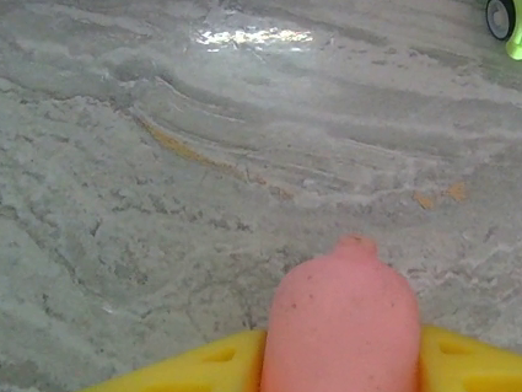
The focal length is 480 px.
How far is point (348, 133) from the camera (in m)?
0.110
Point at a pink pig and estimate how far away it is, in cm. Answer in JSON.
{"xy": [343, 347], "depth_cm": 7.3}
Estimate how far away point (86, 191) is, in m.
0.107
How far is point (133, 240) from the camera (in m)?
0.104
